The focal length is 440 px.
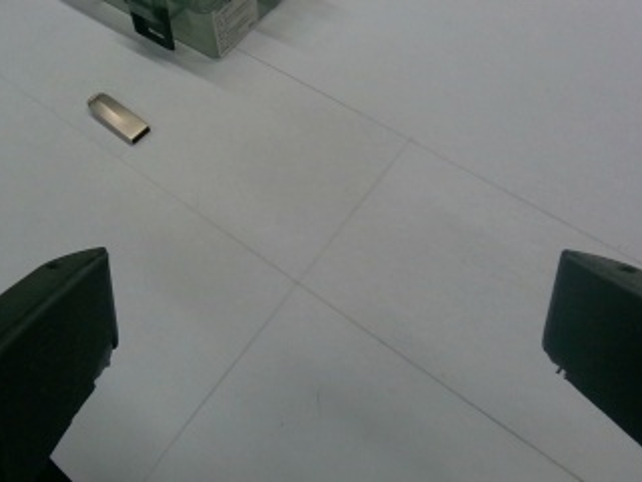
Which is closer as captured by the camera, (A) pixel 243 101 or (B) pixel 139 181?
(B) pixel 139 181

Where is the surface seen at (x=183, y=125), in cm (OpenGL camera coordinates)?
(-7.1, 5.9, -21.9)

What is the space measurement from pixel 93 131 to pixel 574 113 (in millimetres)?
246

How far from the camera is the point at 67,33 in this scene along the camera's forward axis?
0.804ft

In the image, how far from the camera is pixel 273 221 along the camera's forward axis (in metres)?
0.198

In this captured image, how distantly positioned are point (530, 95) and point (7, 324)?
0.818ft

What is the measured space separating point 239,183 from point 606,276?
0.515 ft

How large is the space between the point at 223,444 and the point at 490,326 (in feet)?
0.375

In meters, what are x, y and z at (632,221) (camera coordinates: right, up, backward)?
(0.139, 0.009, -0.204)

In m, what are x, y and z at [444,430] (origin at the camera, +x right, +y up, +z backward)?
(0.045, -0.070, -0.164)

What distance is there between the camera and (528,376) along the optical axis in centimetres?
17.4

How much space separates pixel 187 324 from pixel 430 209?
11.8cm

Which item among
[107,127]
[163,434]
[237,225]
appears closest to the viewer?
[163,434]

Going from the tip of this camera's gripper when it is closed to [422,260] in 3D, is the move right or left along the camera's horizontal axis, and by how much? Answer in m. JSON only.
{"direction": "right", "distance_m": 0.043}

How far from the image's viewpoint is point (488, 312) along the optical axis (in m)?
0.184

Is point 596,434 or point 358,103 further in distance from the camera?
point 358,103

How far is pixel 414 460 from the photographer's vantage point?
0.159 meters

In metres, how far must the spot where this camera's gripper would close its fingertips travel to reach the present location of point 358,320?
0.074

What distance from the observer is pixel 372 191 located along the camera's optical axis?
20.6 centimetres

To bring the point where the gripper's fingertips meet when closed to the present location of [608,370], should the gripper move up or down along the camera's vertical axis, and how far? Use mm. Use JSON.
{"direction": "down", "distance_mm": 17}

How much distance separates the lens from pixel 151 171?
207 mm

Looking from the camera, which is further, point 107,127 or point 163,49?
point 163,49

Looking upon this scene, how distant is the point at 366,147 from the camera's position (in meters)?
0.216

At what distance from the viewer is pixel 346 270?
0.621 feet

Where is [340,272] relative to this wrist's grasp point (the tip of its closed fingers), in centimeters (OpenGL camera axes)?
(0.8, -0.7, -7.6)

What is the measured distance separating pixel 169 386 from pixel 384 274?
99 millimetres

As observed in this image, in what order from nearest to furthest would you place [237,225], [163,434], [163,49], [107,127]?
[163,434], [237,225], [107,127], [163,49]
